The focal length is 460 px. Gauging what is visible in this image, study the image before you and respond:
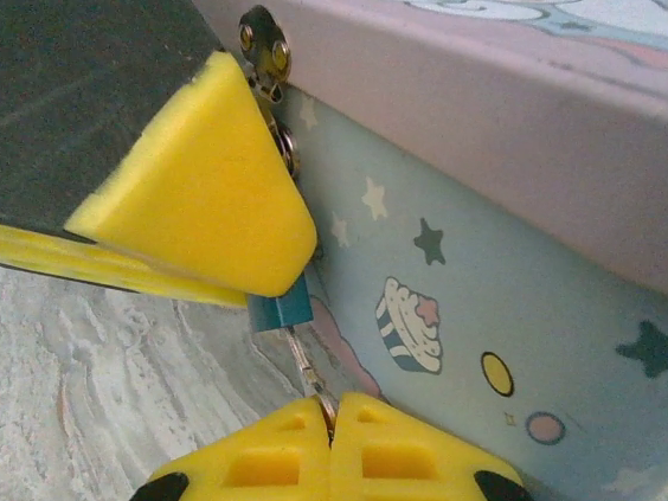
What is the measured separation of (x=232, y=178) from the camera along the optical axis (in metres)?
0.071

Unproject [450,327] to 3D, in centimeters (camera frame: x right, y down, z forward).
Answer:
(1.8, 1.2, 7.0)

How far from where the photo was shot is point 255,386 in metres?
0.170

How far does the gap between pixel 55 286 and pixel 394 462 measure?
20.4cm

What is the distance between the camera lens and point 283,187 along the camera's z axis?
0.079m

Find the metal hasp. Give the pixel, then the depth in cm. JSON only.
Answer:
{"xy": [262, 39], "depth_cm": 8.3}

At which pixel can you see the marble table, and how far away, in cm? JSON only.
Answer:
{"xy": [51, 353], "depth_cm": 19.6}

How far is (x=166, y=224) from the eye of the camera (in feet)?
0.214

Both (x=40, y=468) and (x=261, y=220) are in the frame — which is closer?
(x=261, y=220)

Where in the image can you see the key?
[303,365]

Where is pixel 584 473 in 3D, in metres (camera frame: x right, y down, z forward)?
(0.033, 0.029, 0.061)

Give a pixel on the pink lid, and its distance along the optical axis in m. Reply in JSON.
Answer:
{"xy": [537, 69], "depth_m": 0.043}

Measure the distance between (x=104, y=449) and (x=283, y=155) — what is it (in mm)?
139

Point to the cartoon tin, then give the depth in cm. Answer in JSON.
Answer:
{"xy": [477, 318], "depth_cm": 6.5}

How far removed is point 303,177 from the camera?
0.305ft

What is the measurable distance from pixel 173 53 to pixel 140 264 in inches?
1.27

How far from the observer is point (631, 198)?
4.0 centimetres

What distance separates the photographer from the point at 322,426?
0.078 metres

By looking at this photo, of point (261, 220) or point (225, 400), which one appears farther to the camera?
point (225, 400)

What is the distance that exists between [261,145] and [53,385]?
0.169 metres

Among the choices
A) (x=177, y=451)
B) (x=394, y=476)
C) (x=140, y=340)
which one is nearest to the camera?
(x=394, y=476)

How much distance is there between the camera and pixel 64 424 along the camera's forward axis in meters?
0.175

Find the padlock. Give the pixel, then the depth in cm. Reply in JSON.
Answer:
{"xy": [276, 313], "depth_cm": 9.4}
